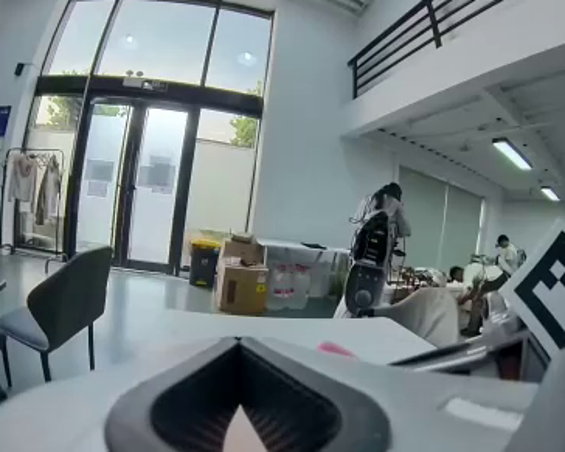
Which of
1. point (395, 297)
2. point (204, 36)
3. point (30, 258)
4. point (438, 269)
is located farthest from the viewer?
point (438, 269)

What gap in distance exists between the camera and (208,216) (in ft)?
9.795

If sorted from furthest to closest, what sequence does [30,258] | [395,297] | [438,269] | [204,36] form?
[438,269] → [395,297] → [204,36] → [30,258]

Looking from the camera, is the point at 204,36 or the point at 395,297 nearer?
the point at 204,36

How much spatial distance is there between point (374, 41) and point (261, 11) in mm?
1786

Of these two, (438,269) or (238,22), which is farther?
(438,269)

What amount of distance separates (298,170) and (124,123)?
2.408 meters

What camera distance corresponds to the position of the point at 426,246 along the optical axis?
13.426 feet

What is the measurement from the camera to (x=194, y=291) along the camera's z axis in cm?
253.5

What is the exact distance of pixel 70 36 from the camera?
2015 millimetres

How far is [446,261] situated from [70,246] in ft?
20.853

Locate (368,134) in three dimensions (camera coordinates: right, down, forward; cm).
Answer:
(132.3, -135.7, 340.6)

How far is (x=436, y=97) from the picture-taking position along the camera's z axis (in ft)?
6.343

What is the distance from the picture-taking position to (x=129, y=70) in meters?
2.378

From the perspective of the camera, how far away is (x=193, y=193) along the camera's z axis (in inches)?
113.83

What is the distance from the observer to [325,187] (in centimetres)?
323.7

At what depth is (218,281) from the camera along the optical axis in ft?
8.172

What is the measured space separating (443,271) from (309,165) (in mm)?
3489

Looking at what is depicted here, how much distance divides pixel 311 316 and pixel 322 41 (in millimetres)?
3801

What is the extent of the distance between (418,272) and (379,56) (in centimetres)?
345.8

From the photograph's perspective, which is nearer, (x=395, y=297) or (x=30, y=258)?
(x=30, y=258)

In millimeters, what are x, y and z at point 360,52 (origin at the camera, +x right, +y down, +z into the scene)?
(1223, -2473, 2945)

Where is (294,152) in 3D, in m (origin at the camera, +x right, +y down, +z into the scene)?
(0.169, -0.959, 3.049)
